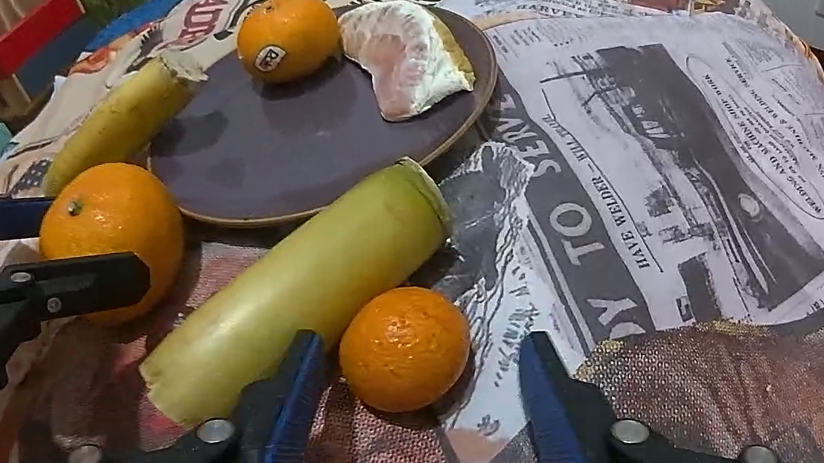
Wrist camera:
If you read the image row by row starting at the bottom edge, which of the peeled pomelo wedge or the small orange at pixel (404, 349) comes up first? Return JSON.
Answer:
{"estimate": "the small orange"}
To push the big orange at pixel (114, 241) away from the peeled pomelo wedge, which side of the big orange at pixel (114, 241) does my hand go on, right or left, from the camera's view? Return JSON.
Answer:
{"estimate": "right"}
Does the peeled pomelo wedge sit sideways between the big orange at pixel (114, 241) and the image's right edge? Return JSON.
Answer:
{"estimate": "yes"}
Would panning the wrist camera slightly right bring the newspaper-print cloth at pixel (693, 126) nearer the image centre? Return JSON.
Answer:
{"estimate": "yes"}
